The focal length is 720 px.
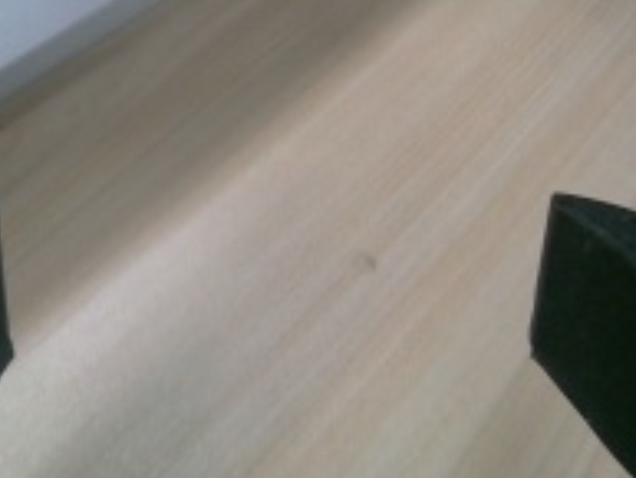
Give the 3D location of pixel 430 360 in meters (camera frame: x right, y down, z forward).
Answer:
(0.025, 0.028, 0.175)

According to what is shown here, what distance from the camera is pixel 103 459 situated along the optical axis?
0.469 ft

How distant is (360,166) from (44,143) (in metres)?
0.084

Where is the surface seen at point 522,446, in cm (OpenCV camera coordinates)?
(4.4, 4.6, 17.1)

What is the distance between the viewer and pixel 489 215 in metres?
0.201

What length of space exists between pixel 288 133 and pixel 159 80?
0.039 meters

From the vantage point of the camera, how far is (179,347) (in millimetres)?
159

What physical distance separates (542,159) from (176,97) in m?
0.105

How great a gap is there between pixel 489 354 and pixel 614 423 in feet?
0.301

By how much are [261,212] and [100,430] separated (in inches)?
2.60

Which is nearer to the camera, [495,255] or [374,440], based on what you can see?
[374,440]

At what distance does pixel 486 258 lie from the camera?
193 millimetres

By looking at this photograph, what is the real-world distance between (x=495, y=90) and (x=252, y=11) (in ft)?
0.254

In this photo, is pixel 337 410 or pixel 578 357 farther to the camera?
pixel 337 410

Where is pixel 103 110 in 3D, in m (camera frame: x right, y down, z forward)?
(-0.057, -0.034, 0.183)

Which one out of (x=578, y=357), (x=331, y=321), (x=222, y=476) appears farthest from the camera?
(x=331, y=321)

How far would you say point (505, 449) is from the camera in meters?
0.169

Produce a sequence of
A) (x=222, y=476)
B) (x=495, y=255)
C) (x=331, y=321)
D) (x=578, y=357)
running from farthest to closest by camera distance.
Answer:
(x=495, y=255)
(x=331, y=321)
(x=222, y=476)
(x=578, y=357)

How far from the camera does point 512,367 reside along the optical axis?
0.180m

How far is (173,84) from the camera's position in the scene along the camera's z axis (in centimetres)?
19.3

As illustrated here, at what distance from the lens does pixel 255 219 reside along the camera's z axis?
18.0 cm

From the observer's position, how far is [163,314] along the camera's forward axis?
6.35 inches

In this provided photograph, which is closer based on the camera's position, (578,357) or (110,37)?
(578,357)
